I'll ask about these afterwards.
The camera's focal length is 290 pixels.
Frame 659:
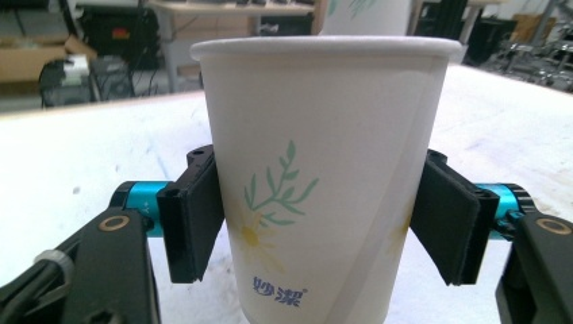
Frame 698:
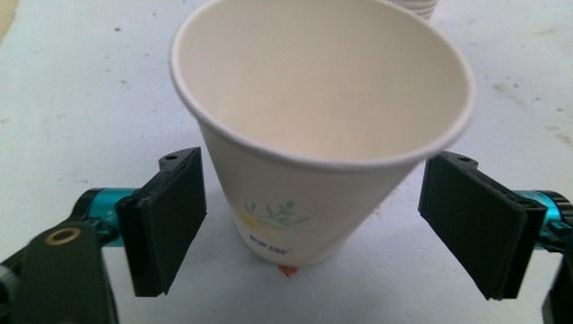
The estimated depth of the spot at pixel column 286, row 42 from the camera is 0.10 m.
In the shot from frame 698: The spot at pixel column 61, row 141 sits 0.15 m from the camera.
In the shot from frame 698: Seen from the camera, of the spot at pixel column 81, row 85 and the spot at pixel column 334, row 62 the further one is the spot at pixel column 81, row 85.
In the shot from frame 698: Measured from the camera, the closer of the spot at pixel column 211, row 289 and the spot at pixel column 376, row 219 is the spot at pixel column 211, row 289.
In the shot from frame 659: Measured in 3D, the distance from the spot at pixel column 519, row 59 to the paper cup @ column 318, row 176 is 4.49 m.
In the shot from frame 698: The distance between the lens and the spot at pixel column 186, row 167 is 0.09 m.
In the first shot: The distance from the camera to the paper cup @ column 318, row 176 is 0.07 m.
